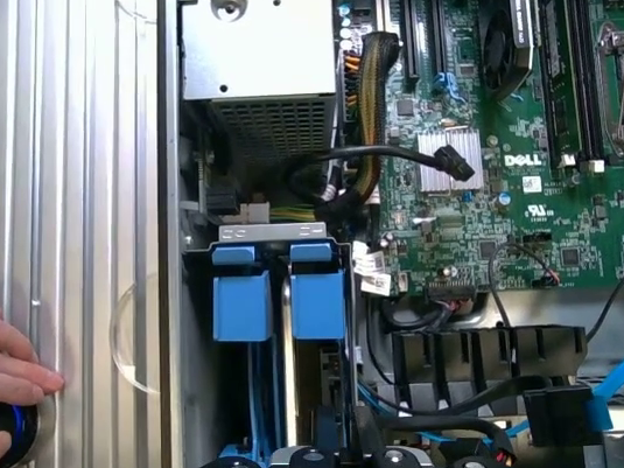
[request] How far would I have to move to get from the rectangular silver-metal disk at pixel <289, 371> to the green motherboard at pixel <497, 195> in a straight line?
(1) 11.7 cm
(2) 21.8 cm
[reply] (2)
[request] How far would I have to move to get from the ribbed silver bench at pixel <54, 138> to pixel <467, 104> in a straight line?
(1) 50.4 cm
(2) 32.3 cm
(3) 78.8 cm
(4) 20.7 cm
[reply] (2)
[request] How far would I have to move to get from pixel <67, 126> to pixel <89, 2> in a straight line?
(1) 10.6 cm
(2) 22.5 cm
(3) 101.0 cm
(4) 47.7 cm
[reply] (1)
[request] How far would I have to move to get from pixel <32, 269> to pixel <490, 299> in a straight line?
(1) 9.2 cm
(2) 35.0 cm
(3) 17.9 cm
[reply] (2)
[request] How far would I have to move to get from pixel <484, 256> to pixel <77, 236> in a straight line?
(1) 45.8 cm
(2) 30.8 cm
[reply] (2)
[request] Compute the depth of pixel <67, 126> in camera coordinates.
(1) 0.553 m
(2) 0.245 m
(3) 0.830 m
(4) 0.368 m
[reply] (4)
